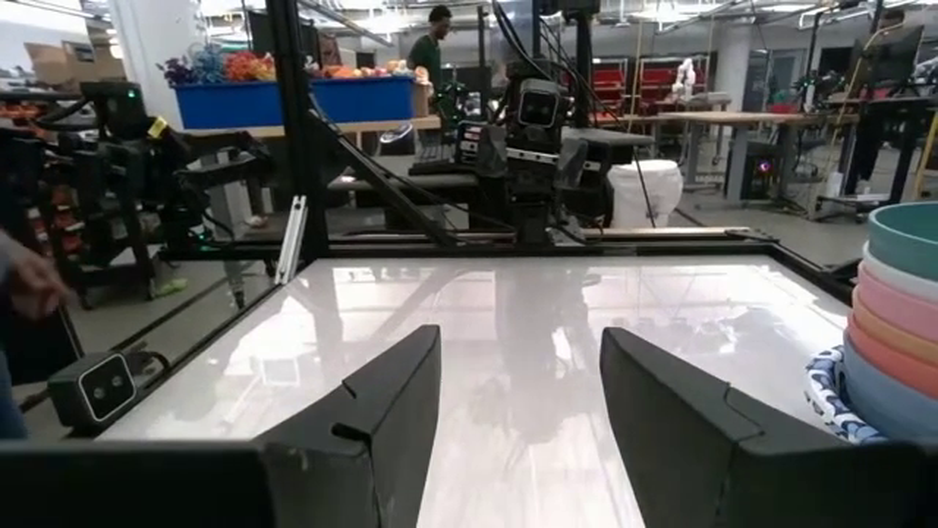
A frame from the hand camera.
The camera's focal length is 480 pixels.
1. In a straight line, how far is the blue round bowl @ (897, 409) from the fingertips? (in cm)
29.1 cm in a straight line.
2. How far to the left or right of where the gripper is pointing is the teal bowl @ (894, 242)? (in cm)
It's 22.0 cm right.
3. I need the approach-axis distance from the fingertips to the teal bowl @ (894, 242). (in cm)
Roughly 15.1 cm.
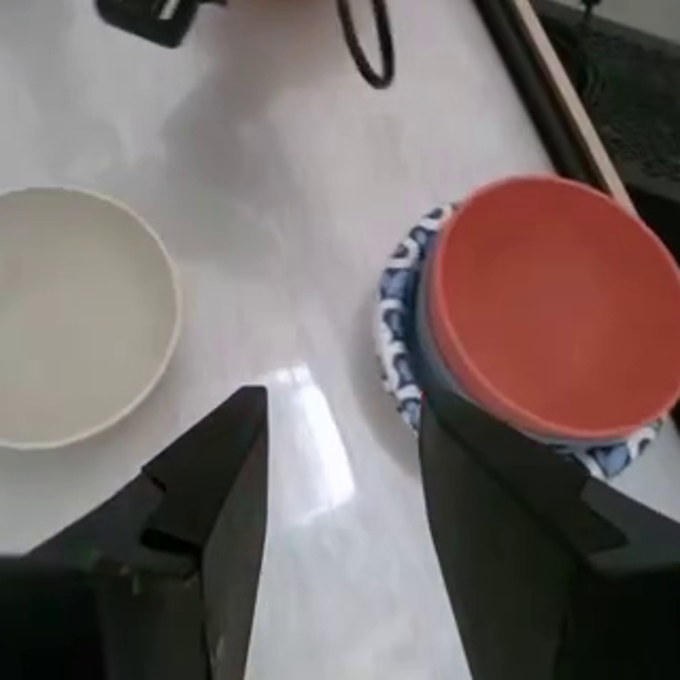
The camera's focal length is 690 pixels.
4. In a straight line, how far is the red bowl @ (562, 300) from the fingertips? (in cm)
35.4 cm in a straight line.
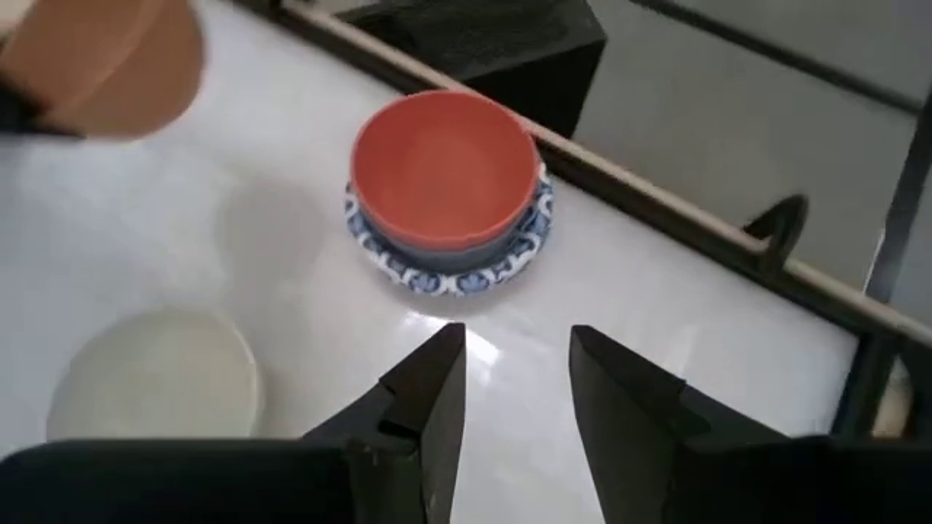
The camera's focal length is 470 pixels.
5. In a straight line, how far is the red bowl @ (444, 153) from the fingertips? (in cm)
34.2 cm in a straight line.
